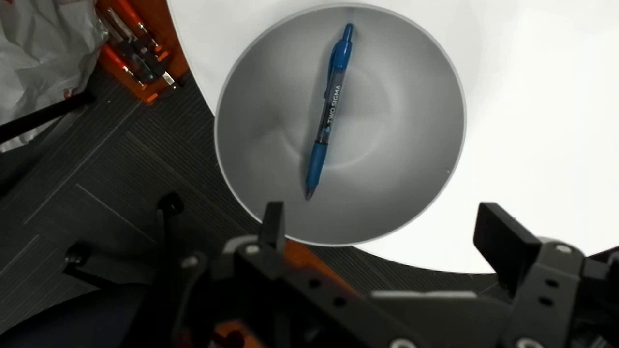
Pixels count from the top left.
[request] Is it the bowl seen at x=425, y=106 or the point at x=543, y=146 that's farther from the camera? Format: JSON
[reply] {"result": "point at x=543, y=146"}
[request] How far away does the point at x=419, y=21 sit from the point where this was shot in cm? Format: JSON
[reply] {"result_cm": 27.4}
[request] The point at x=355, y=167 from the bowl seen at x=425, y=106, distance in cm? Format: JSON
[reply] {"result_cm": 7.8}
[request] Which one's nearer, the point at x=456, y=198 or the point at x=117, y=108? Format: JSON
[reply] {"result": "point at x=456, y=198"}
